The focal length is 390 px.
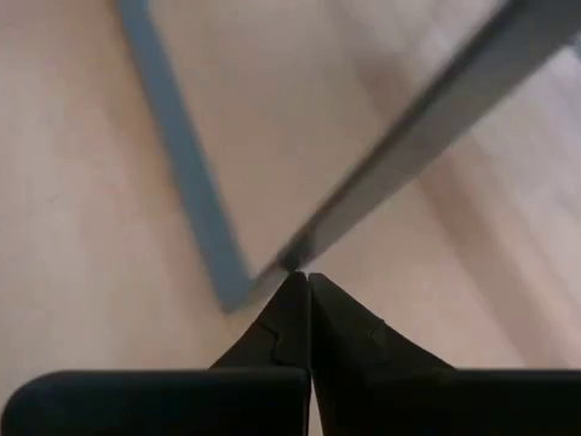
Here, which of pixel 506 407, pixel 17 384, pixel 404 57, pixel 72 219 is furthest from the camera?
pixel 404 57

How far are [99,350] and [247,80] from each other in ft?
0.455

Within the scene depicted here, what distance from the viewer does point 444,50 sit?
25.3 cm

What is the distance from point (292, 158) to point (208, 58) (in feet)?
0.219

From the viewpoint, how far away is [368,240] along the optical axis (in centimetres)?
17.9

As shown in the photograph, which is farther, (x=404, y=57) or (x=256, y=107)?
(x=404, y=57)

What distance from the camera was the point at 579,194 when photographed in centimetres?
23.4

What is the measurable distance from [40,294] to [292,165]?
114mm

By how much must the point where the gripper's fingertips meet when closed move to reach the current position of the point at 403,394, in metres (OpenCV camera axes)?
(0.009, 0.003, -0.058)

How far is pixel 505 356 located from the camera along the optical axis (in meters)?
0.176

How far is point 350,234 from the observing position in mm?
177

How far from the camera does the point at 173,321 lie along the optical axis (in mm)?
141

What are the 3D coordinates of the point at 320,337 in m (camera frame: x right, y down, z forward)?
(0.006, 0.024, 0.081)

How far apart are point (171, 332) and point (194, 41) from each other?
0.143 meters

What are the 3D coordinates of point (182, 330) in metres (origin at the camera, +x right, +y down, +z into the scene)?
(-0.039, 0.041, 0.141)

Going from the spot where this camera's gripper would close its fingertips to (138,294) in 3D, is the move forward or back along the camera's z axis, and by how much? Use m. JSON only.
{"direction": "forward", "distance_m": 0.032}

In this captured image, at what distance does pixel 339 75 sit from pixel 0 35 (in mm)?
162

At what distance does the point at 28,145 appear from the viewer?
0.497 ft

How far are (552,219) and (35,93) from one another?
0.262 meters

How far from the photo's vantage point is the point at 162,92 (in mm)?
180

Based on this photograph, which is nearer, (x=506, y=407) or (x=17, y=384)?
(x=506, y=407)

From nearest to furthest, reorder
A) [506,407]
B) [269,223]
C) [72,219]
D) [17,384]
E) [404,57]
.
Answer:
[506,407] → [17,384] → [72,219] → [269,223] → [404,57]

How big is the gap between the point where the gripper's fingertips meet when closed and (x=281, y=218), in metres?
0.066

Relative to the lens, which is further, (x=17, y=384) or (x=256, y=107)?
(x=256, y=107)

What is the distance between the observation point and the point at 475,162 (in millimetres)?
219

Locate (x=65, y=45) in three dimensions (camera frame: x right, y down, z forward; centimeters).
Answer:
(-10.3, -7.9, 17.5)

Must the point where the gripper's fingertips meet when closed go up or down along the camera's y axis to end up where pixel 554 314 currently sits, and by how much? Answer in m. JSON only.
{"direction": "down", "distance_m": 0.027}
